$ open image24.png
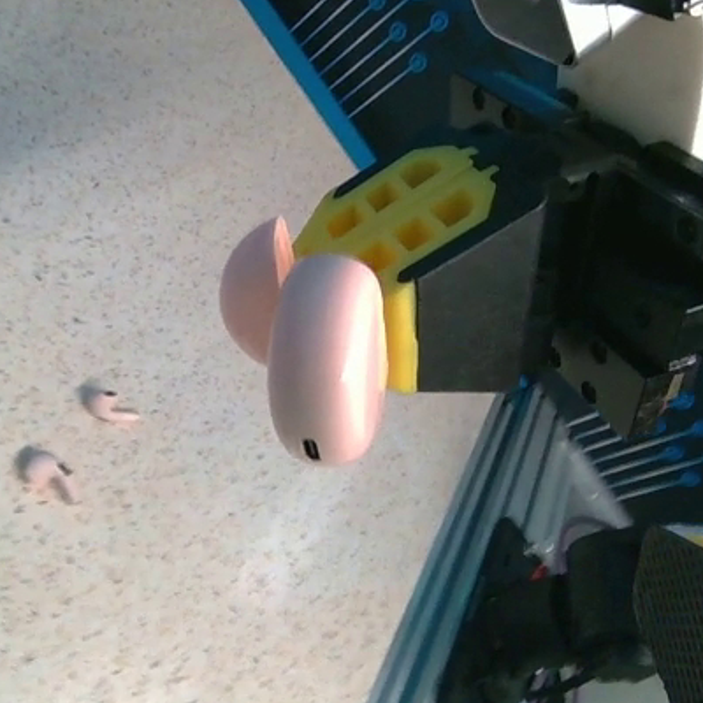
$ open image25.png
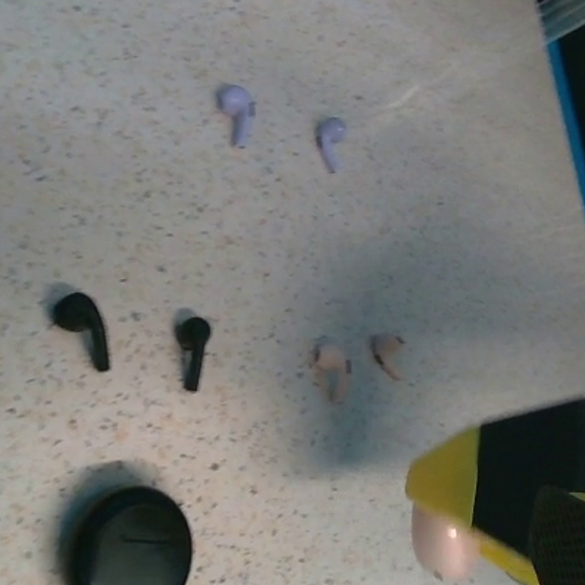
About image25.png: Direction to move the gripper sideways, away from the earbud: right.
